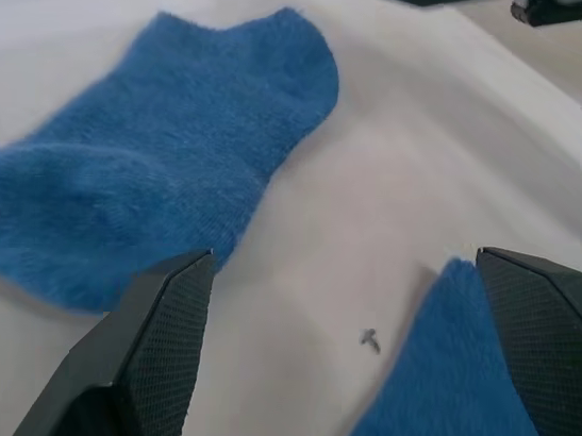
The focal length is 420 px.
Question: Which object has the greater depth, the spot at <561, 419> or the spot at <172, 12>?
Answer: spot at <172, 12>

Question: How far is the spot at <453, 411> to the spot at <202, 97>, in centimetres? Round it.
Answer: 16

Question: Where along the depth axis is the spot at <404, 331>, counting from the camera, in centimetres? Round it.
Answer: 15

